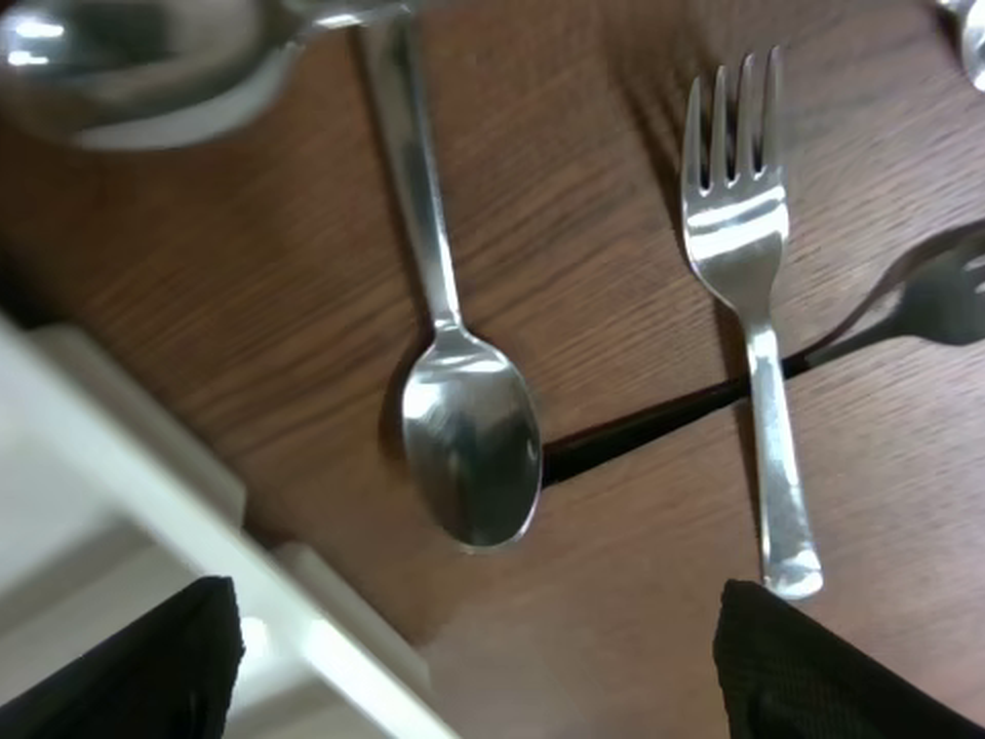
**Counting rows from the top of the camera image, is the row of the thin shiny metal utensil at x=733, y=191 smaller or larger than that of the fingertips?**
smaller

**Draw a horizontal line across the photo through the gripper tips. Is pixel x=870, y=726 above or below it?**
below

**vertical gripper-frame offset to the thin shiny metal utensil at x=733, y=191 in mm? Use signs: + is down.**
-41

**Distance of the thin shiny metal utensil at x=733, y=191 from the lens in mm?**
172

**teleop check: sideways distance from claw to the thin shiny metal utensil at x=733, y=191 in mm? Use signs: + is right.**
68

